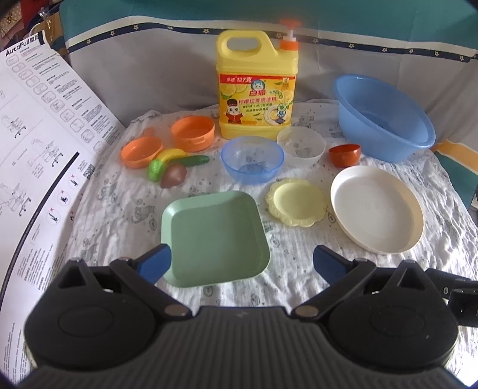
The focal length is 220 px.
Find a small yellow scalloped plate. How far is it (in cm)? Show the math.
Position in the image: (295, 201)
Edge pixels: (265, 199), (326, 205)
Span in the image = sqrt((326 - 265)**2 + (205 - 199)**2) = 61 px
True span ~ 10.0 cm
Distance from the camera = focal length * true span / span in the image = 220 * 10.0 / 61 = 36.1 cm
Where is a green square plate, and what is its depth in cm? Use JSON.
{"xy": [214, 236], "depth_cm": 30.8}
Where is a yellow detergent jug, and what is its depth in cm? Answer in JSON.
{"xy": [256, 89], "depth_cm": 37.4}
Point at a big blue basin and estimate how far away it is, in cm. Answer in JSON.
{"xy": [382, 117], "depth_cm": 51.1}
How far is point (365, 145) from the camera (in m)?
0.408
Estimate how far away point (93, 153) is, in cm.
46.0
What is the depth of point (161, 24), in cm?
40.7
